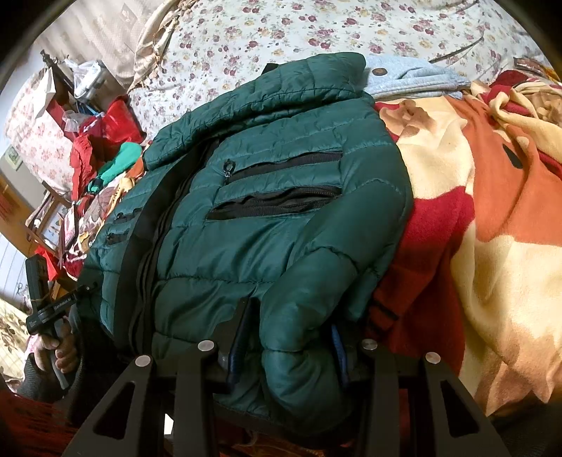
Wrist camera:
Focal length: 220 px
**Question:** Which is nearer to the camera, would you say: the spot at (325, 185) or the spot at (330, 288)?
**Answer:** The spot at (330, 288).

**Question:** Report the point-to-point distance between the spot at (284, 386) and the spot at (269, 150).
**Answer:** About 191 mm.

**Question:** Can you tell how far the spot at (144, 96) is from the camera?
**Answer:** About 593 mm.

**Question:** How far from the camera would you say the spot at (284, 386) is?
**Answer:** About 71 mm.

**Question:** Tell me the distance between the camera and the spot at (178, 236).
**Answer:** About 176 mm.

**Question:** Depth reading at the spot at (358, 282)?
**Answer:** About 98 mm.

